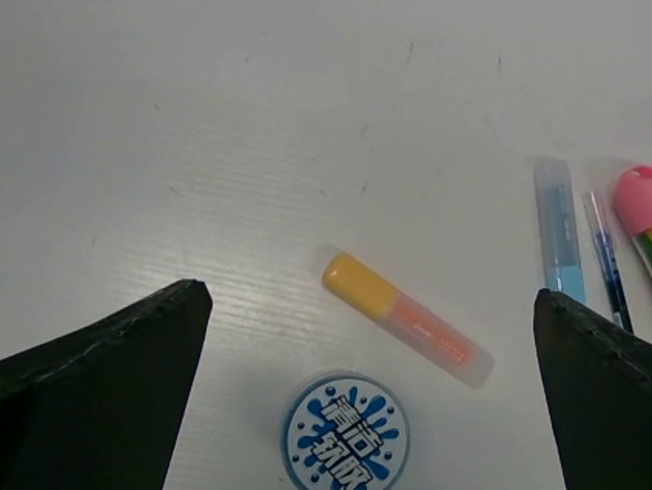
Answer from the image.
camera to the spot at [541, 19] longer than camera to the spot at [495, 447]?
Answer: yes
Give me the depth of the spot at [350, 415]. I need it in centimetres. Leave out the unit.
Answer: 29.4
Which of the spot at [503, 349] and the spot at [142, 453] is at the greater distance from the camera?
Answer: spot at [503, 349]
Does the camera see the spot at [383, 219] at a greater distance than the spot at [581, 470]?
Answer: yes
How far would I have to move to get from the spot at [541, 19] to the spot at [581, 470] in a straight line, in centimetres? Leave out the unit.
Answer: 38.2
